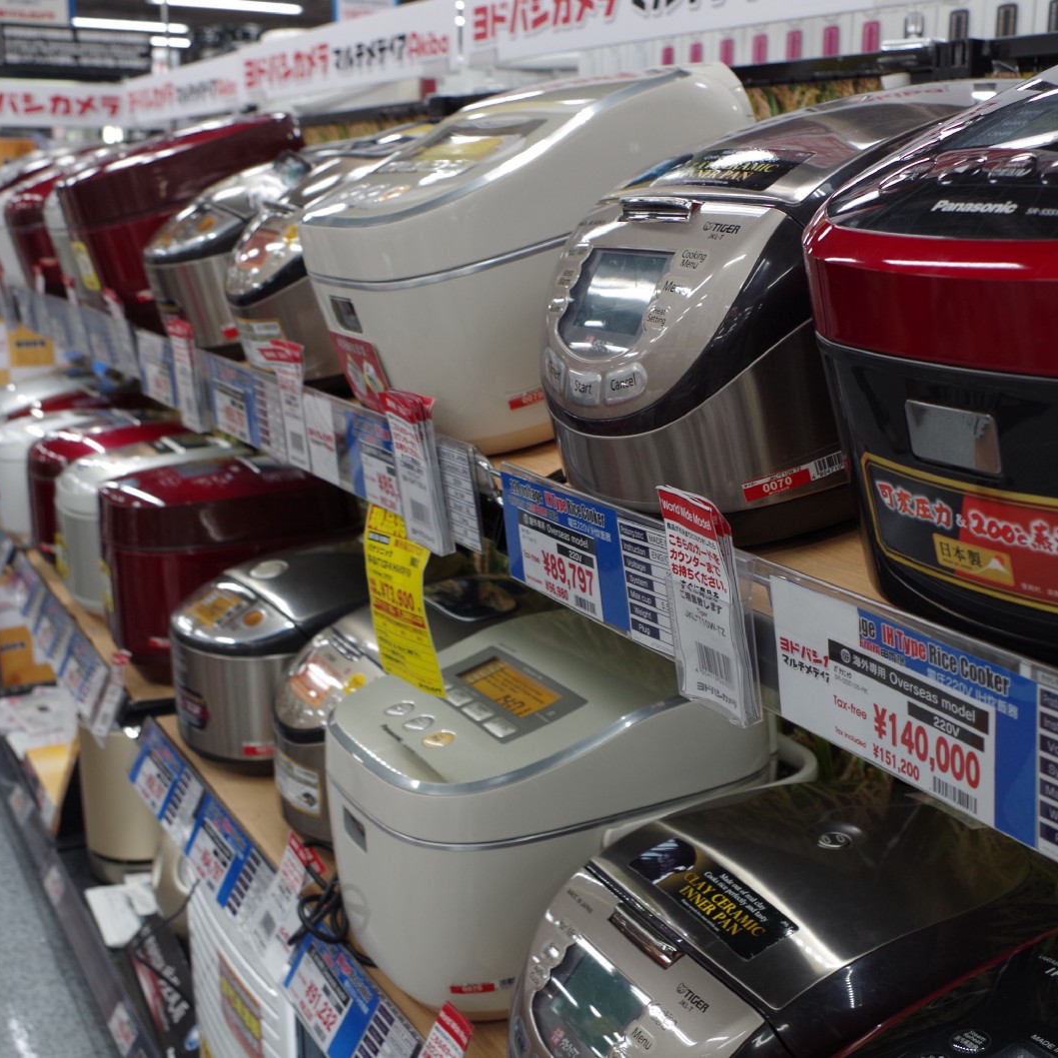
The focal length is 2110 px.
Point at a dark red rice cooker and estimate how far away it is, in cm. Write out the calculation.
Pixel: (202, 537)
Opposite edges: (113, 585), (321, 480)
Size in the image = √((321 - 113)² + (585 - 480)²) = 233 px
True size ≈ 25.5 cm
Distance = focal length · true size / size in the image = 2110 · 25.5 / 233 = 230.9 cm
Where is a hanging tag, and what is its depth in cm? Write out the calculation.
Pixel: (707, 607)
Opposite edges: (685, 493), (736, 722)
Size in the image = √((736 - 685)² + (722 - 493)²) = 235 px
True size ≈ 13.0 cm
Distance = focal length · true size / size in the image = 2110 · 13.0 / 235 = 116.7 cm
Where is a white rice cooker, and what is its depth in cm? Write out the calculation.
Pixel: (510, 793)
Opposite edges: (350, 914), (672, 668)
Size in the image = √((672 - 350)² + (914 - 668)²) = 405 px
True size ≈ 29.2 cm
Distance = focal length · true size / size in the image = 2110 · 29.2 / 405 = 152.1 cm
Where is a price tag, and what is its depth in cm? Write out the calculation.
Pixel: (909, 703)
Opposite edges: (774, 614), (1027, 780)
Size in the image = √((1027 - 774)² + (780 - 614)²) = 303 px
True size ≈ 15.1 cm
Distance = focal length · true size / size in the image = 2110 · 15.1 / 303 = 105.2 cm
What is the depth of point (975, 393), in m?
0.976
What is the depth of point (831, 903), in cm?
127.5
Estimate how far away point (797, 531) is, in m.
1.224
